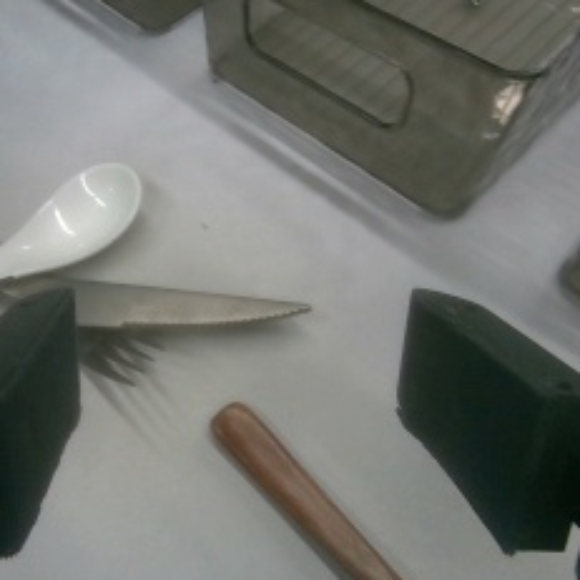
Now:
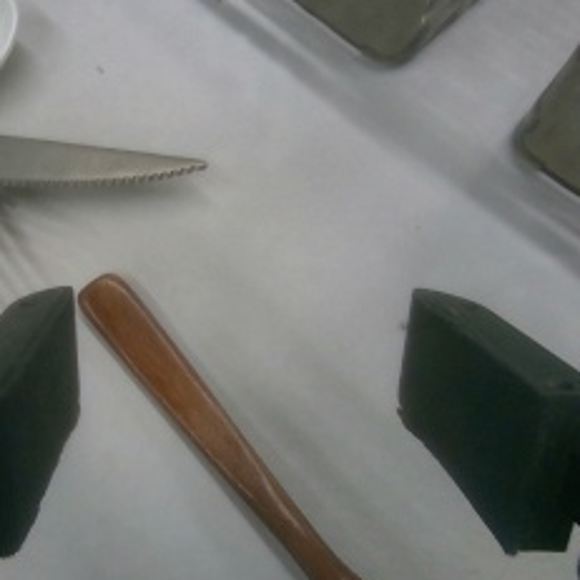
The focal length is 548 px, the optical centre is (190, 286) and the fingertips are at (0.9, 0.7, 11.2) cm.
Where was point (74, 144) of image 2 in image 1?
[195, 291]
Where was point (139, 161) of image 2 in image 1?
[254, 306]
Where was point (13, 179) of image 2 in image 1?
[148, 322]
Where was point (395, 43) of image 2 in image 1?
[449, 201]
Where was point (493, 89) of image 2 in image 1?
[536, 236]
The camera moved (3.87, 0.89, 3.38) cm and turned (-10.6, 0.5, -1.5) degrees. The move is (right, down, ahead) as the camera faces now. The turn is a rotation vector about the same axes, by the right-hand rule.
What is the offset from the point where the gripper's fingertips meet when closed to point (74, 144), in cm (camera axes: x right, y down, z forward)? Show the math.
Same point in image 1: (195, 291)
Lens distortion: small
Corrected for the turn = (195, 291) rotated by (10.6, -0.5, 1.5) degrees = (191, 189)
Disparity in x = 191 - 74 = 117 px
Pixels from centre = 191 - 190 = 1 px
Depth = (focal length * move right - pixels from centre * move ahead) / disparity = (548 * 3.87 - 1 * 3.38) / 117 = (2120.76 - 3.38) / 117 = 2117.38 / 117 = 18.1 cm
Right of the camera = (x - centre x) * depth / focal length = (74 - 190) * 18.1 / 548 = -3.8 cm
Down from the camera = (y - centre y) * depth / focal length = (144 - 286) * 18.1 / 548 = -4.7 cm
Offset = (right, down, depth) - fingertips = (-3.8, -4.7, 18.1) - (0.9, 0.7, 11.2) = (-4.7, -5.4, 6.9) cm
Between the fingers? no
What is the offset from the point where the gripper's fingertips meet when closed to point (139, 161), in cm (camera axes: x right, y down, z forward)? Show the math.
Same point in image 1: (254, 306)
Lens distortion: small
Corrected for the turn = (254, 306) rotated by (10.6, -0.5, 1.5) degrees = (251, 206)
Disparity in x = 251 - 139 = 112 px
Pixels from centre = 251 - 190 = 61 px
Depth = (focal length * move right - pixels from centre * move ahead) / disparity = (548 * 3.87 - 61 * 3.38) / 112 = (2120.76 - 206.18) / 112 = 1914.58 / 112 = 17.1 cm
Right of the camera = (x - centre x) * depth / focal length = (139 - 190) * 17.1 / 548 = -1.6 cm
Down from the camera = (y - centre y) * depth / focal length = (161 - 286) * 17.1 / 548 = -3.9 cm
Offset = (right, down, depth) - fingertips = (-1.6, -3.9, 17.1) - (0.9, 0.7, 11.2) = (-2.5, -4.6, 5.9) cm
Between the fingers? no
